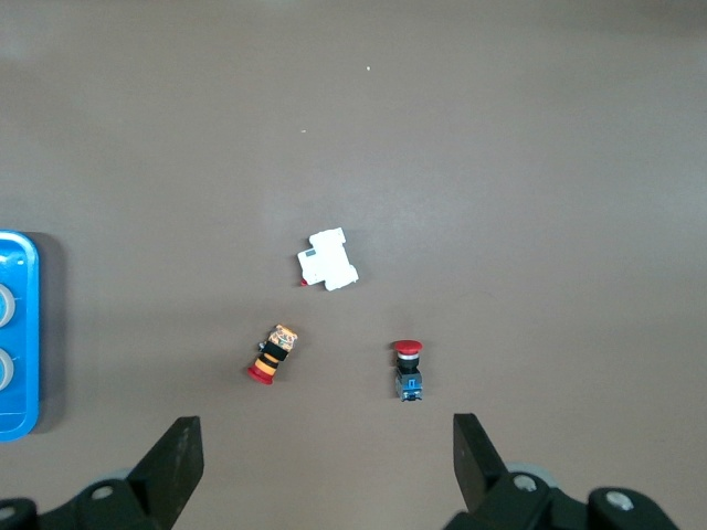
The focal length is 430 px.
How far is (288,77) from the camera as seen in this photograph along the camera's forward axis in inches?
23.05

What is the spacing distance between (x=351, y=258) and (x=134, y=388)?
0.344m

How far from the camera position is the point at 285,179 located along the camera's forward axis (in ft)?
1.932

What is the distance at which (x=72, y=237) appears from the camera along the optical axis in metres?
0.560

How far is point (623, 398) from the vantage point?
0.654 metres

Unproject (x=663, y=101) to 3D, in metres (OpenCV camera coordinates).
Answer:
(0.470, -0.254, 0.647)

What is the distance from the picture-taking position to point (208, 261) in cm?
58.0

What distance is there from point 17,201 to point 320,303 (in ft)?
1.371

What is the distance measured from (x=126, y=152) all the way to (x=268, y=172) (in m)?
0.189

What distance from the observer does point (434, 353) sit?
0.619 m

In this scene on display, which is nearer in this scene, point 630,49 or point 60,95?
point 60,95

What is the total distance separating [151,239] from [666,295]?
2.511ft

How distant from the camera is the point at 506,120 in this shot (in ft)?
2.037

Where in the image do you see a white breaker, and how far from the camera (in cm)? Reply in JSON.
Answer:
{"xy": [328, 260], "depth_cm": 56.4}

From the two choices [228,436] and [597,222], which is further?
[597,222]

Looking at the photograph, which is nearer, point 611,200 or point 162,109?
point 162,109

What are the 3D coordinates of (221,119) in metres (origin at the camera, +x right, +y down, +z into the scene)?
(-0.182, -0.199, 0.577)

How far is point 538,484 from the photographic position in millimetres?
102
